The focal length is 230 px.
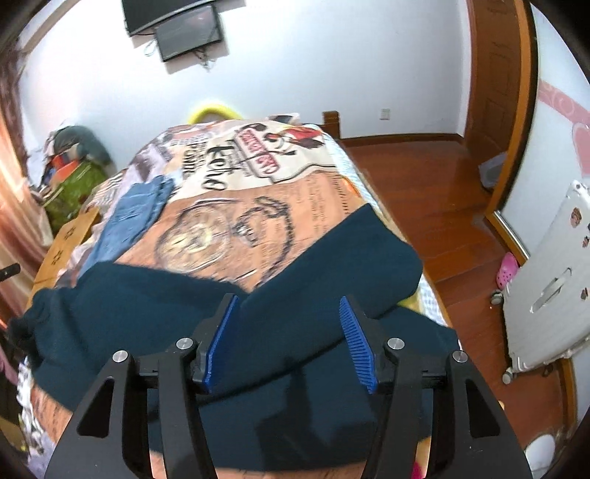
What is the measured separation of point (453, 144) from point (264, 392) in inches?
89.70

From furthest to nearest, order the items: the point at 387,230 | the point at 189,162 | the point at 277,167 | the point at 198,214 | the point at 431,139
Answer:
the point at 431,139 → the point at 189,162 → the point at 277,167 → the point at 198,214 → the point at 387,230

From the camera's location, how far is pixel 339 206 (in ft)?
1.116

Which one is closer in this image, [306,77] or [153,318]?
[153,318]

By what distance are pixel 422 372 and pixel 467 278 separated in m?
1.018

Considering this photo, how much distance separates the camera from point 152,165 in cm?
59.9

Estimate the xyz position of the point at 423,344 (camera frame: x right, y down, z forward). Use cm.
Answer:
(13.1, 10.1, 18.4)

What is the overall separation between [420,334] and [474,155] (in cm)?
207.2

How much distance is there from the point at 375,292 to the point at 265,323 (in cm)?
11.9

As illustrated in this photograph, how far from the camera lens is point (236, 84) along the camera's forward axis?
112.8 cm

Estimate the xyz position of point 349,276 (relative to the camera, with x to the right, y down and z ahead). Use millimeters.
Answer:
(63, 36, 242)

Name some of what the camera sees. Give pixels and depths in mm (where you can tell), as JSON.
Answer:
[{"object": "white suitcase", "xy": [545, 295]}, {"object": "folded leg", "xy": [354, 258], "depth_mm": 262}]

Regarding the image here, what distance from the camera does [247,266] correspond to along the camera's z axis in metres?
0.289

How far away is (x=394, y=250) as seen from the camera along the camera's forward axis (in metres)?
0.273

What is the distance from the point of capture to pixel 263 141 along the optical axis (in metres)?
0.525

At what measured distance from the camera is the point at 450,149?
4.874 ft

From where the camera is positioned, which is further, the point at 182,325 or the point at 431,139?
the point at 431,139

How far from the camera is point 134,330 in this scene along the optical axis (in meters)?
0.197
